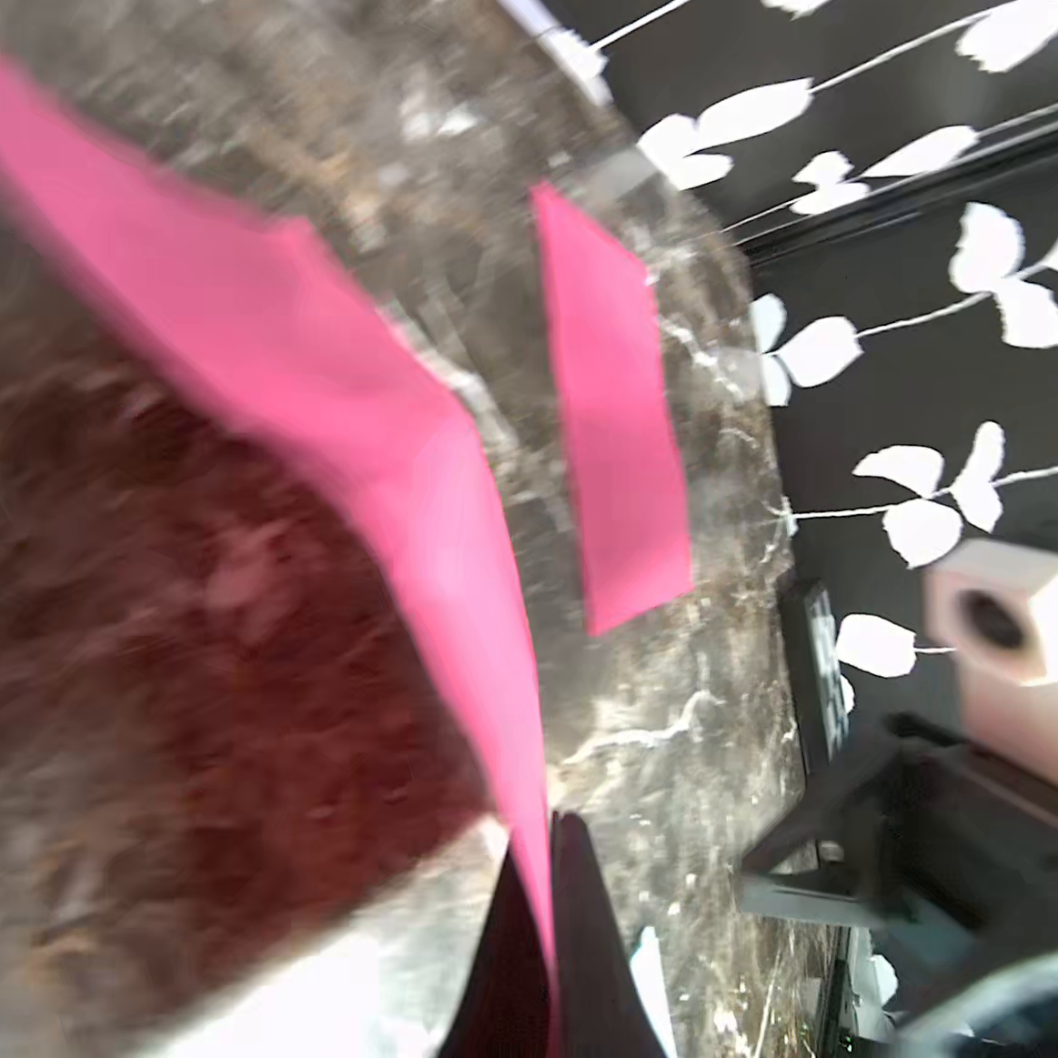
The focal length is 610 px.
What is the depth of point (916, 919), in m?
0.196
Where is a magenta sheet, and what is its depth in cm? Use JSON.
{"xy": [604, 339], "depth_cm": 34.7}
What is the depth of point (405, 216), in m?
0.216
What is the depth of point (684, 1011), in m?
0.315
